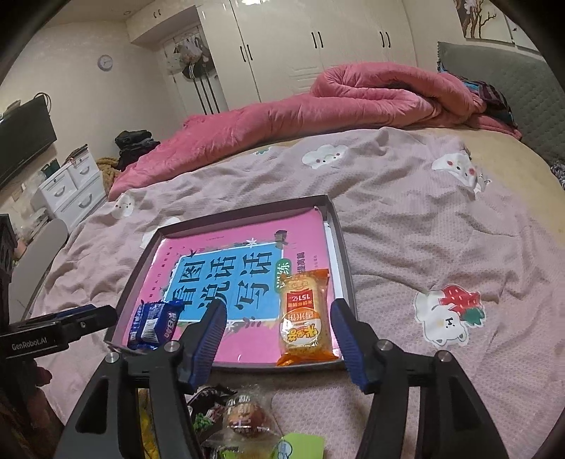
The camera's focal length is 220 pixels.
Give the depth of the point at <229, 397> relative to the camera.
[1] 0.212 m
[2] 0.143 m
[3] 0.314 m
2
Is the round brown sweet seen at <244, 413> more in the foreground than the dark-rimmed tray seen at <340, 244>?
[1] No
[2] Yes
2
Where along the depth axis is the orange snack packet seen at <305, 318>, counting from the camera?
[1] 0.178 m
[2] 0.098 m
1
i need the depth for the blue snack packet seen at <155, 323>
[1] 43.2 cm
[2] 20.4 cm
2
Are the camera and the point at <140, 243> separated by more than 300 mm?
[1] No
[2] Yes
2
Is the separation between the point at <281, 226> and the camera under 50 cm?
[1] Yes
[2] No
1
